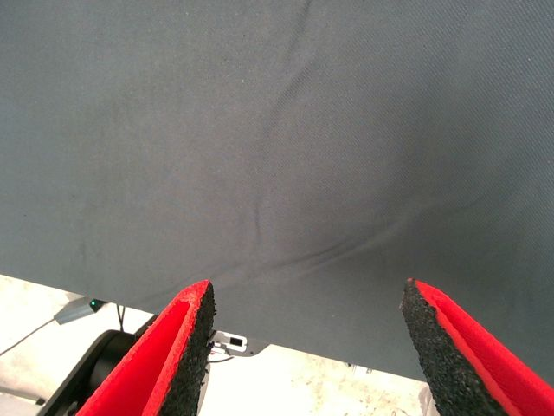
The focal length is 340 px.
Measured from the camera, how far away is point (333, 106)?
172 mm

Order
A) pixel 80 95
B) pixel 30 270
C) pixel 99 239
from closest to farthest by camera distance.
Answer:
1. pixel 80 95
2. pixel 99 239
3. pixel 30 270

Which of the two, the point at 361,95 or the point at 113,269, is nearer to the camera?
the point at 361,95

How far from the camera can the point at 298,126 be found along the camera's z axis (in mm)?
178

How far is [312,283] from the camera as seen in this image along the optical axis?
0.21 m

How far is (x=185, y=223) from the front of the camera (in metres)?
0.21

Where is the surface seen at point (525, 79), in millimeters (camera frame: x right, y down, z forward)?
(114, -63, 154)

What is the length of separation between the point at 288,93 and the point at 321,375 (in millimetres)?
1391

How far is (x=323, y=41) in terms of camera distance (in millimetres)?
161

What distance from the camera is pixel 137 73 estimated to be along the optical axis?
0.591 feet

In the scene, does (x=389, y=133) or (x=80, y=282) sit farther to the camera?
(x=80, y=282)

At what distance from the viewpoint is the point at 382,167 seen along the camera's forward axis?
17.9 cm

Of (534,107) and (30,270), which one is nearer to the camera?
(534,107)

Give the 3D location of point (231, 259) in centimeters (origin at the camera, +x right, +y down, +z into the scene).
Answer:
(-3.1, 2.9, 21.6)

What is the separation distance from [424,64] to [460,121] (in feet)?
0.11

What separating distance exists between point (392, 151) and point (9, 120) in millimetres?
229

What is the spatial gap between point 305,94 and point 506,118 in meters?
0.10

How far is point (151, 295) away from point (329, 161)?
0.513ft

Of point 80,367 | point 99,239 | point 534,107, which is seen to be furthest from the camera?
point 80,367

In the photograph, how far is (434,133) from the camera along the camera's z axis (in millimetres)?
169

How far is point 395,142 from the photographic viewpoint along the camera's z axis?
0.17 metres

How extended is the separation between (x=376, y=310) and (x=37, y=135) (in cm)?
23.9

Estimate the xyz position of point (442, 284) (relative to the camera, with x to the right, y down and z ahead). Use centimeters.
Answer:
(9.7, 4.2, 19.8)
